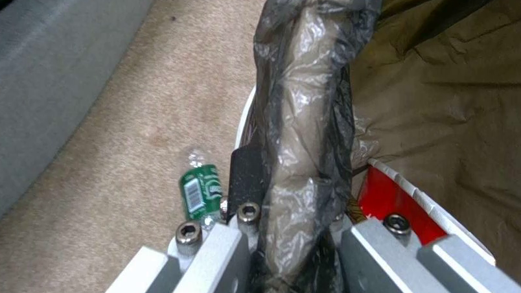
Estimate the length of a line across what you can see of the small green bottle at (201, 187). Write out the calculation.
Physical span ~ 5.4 cm
Opposite edges: (181, 192), (220, 184)
Apparent span = sqrt((220 - 181)**2 + (192 - 184)**2) = 40 px
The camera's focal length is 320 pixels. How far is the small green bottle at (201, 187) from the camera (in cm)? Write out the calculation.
Depth = focal length * physical span / apparent span = 320 * 5.4 / 40 = 43.2 cm
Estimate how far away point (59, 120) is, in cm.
44.1
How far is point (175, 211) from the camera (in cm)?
46.5
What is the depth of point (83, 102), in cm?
48.2
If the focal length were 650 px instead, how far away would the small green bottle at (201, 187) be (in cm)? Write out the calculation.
Depth = focal length * physical span / apparent span = 650 * 5.4 / 40 = 87.8 cm
